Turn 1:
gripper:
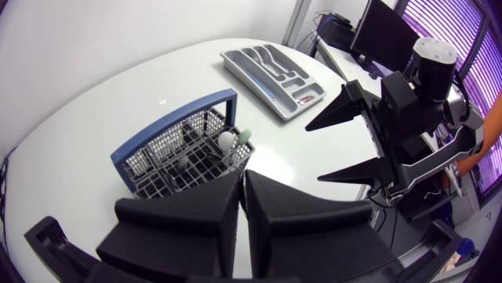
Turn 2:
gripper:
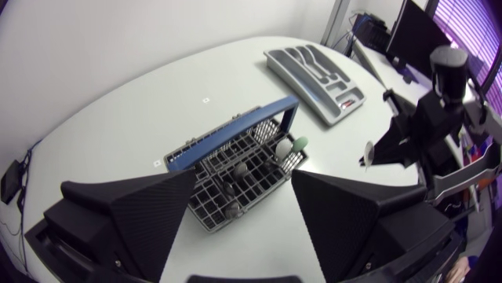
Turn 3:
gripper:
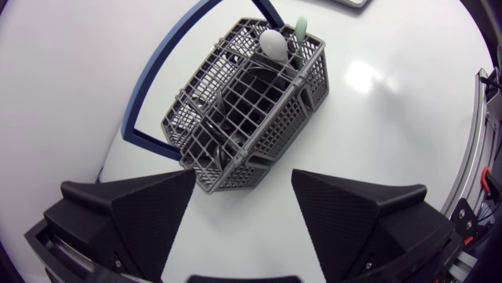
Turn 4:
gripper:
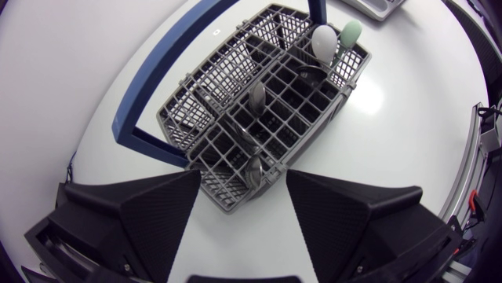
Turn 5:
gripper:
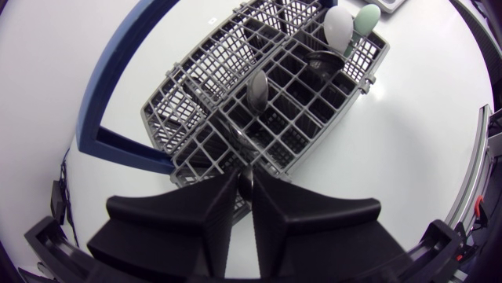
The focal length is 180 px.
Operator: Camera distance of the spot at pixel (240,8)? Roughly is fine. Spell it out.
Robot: one hundred sixty-one millimetres
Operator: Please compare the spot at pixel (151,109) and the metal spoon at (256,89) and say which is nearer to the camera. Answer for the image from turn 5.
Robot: the metal spoon at (256,89)
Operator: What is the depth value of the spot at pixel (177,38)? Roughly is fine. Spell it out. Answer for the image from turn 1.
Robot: six hundred seventy-six millimetres
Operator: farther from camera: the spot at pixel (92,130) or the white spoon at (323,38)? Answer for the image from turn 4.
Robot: the spot at pixel (92,130)
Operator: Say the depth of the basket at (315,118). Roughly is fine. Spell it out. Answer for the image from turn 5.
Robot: one hundred fifteen millimetres
